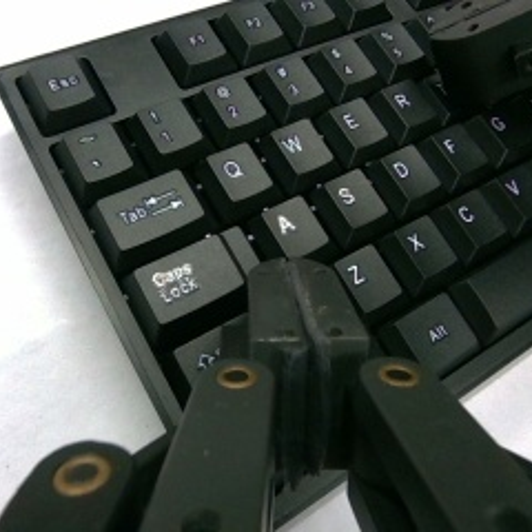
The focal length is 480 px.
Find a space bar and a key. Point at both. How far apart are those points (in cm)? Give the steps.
Space bar: at (517, 284), depth: about 12.4 cm
Key: at (149, 218), depth: about 11.2 cm
Gap in the image plane: about 9.4 cm
Depth gap = 12.4 - 11.2 = 1.2 cm
Straight-line distance = sqrt(gap in the image plane^2 + depth gap^2) = sqrt(9.4^2 + 1.2^2) = 9.5 cm
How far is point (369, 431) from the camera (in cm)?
6.3
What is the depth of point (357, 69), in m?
0.138
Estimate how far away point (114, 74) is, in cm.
12.8
